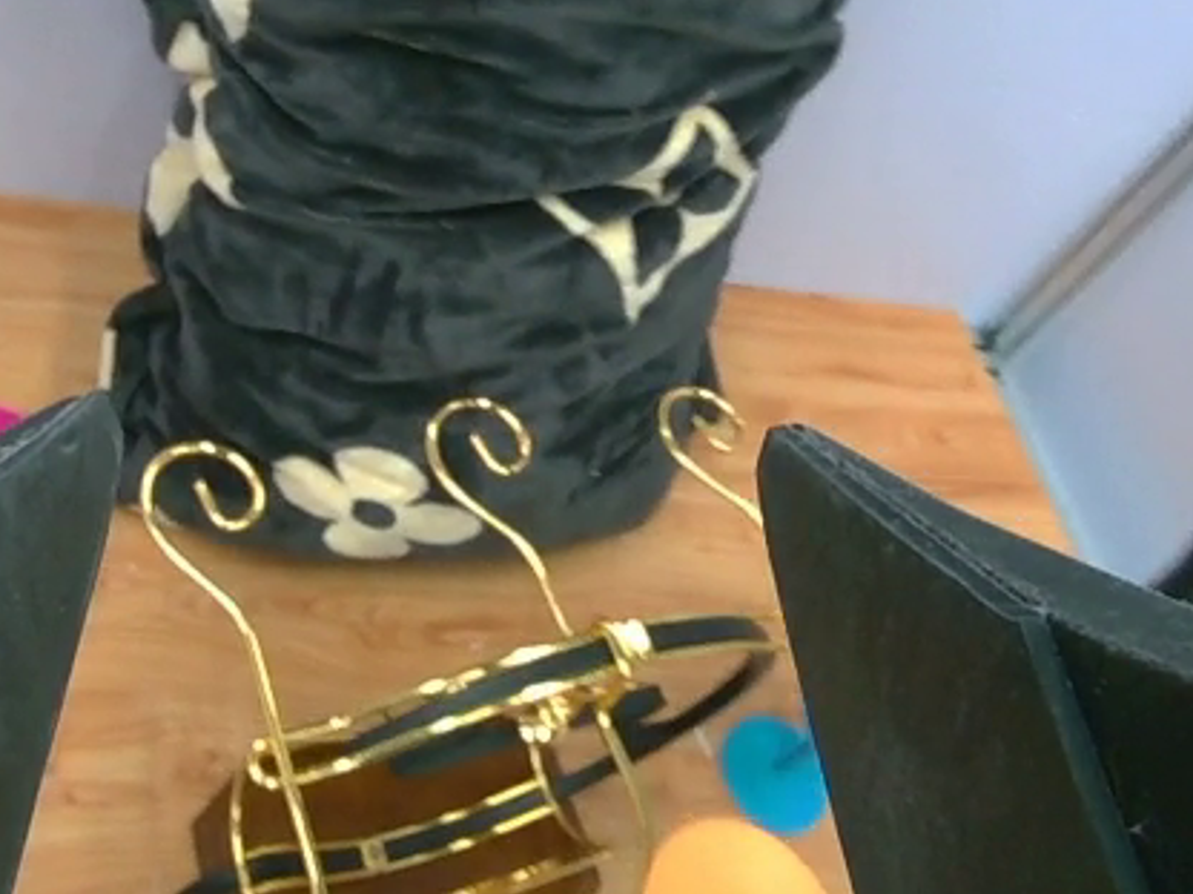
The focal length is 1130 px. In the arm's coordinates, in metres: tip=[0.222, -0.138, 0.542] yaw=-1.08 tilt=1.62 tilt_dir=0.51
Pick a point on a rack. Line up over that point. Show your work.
Rack: at (477, 752)
Spot straight below the gripper: below the picture
Offset right in the picture ≈ 0.110 m
Offset up in the picture ≈ 0.098 m
Picture right, in the arm's axes = (cos(yaw), sin(yaw)) = (cos(-1.08), sin(-1.08)) = (0.471, -0.882)
Picture up, in the arm's axes = (-sin(yaw), cos(yaw)) = (0.882, 0.471)
Move = offset right × picture right + offset up × picture up = 0.110 × (0.471, -0.882) + 0.098 × (0.882, 0.471) = (0.138, -0.051) m
Goal = tip + move = (0.222, -0.138) + (0.138, -0.051) = (0.360, -0.189) m
Length of the move = √(0.138² + (-0.051)²) = 0.147 m
Lined up before the move (within 0.02 m)? 0.147 ≥ 0.02, so no
